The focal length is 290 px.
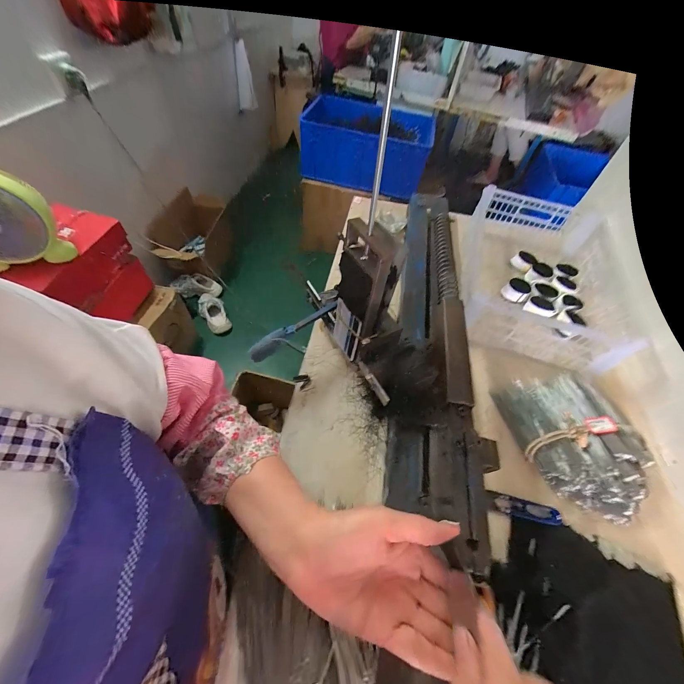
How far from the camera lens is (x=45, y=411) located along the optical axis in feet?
0.523

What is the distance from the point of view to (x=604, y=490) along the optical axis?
39.4 cm

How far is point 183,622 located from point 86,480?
0.450ft

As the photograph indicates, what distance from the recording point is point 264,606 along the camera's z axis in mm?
300

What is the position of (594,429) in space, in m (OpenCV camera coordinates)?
(0.370, 0.127, 0.421)

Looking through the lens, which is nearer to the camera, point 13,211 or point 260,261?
point 13,211

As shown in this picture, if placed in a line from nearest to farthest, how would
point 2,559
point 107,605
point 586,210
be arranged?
point 2,559
point 107,605
point 586,210

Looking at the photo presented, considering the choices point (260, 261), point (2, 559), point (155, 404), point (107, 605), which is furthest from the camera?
point (260, 261)

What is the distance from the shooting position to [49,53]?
34.15 inches

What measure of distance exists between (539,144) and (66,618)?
2204 millimetres

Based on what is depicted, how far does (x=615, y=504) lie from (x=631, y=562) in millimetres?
64

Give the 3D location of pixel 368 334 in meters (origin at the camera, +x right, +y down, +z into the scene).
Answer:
(0.035, -0.010, 0.380)

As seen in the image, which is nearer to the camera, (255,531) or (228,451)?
(255,531)

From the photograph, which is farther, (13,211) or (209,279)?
(209,279)

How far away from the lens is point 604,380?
1.670 feet

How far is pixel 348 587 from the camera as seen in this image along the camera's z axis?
0.214m

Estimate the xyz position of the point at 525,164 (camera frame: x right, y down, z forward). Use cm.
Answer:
(107.3, -103.4, 167.8)

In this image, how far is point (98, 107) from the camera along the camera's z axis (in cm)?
108.0

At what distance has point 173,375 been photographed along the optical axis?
0.268 metres

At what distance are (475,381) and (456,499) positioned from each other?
300 millimetres

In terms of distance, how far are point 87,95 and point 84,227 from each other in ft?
1.542

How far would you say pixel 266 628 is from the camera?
29.0 centimetres

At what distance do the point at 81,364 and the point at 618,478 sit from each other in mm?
610
